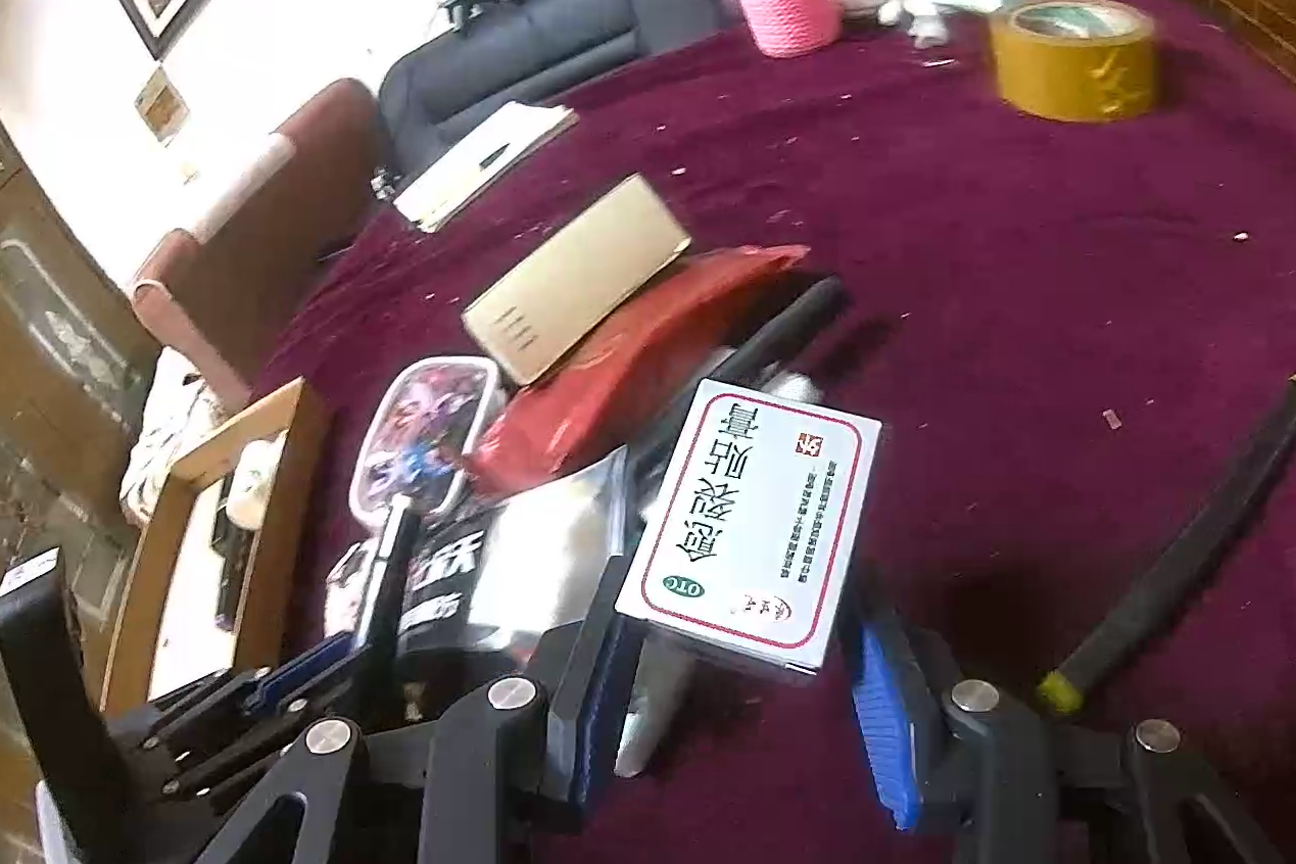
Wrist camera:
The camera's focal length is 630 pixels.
> What's the box at (612, 248)'s width?
Looks like 42 mm.
> Depth reading at the tape roll?
Maybe 275 mm.
> How far back from the lens is the box at (612, 248)?
Maybe 269 mm.
